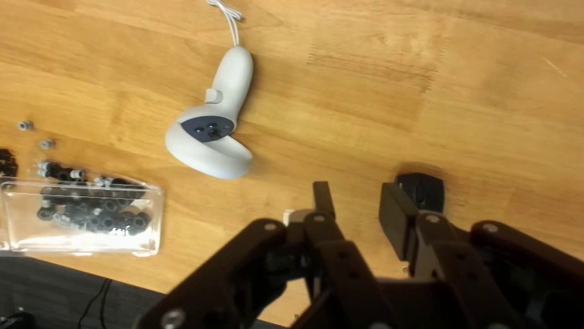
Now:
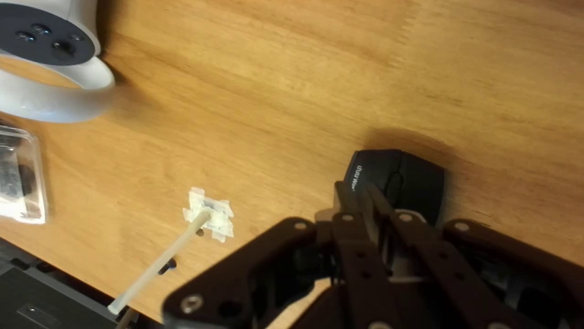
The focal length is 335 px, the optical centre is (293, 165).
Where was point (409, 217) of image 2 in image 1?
on the gripper
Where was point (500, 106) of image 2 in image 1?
[463, 147]
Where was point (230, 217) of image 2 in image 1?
hidden
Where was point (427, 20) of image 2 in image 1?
[427, 111]
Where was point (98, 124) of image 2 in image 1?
hidden
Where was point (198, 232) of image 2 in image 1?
hidden
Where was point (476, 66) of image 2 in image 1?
[451, 130]
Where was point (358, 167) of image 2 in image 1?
[400, 184]
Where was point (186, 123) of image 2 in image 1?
[287, 170]
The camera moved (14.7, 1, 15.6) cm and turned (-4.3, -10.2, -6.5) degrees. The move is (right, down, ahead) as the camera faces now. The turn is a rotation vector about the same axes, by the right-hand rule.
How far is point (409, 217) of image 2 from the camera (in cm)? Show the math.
In image 1: it moves with the camera, so can't triangulate
Estimated depth ≈ 12.8 cm
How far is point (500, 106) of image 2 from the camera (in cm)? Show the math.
In image 1: (463, 147)
Lens distortion: small
With the camera's turn undone = (463, 147) rotated by (4.3, 10.2, 6.5) degrees = (550, 143)
Disparity in x = 550 − 500 = 50 px
Pixels from centre = 550 − 293 = 257 px
Depth = (focal length × move right − pixels from centre × move ahead) ÷ disparity = (335 × 14.7 − 257 × 15.6) ÷ 50 = (4924.5 − 4009.2) ÷ 50 = 915.3 ÷ 50 = 18.3 cm
